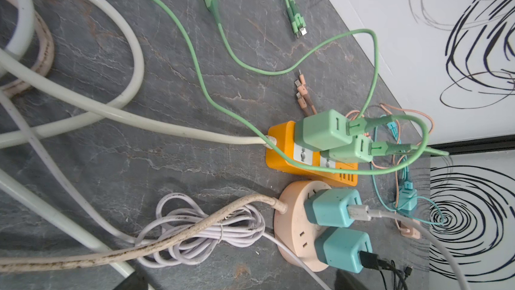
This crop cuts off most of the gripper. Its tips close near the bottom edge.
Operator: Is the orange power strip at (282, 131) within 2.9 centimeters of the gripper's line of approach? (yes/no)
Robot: No.
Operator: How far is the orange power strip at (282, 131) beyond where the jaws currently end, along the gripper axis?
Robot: 156 millimeters.
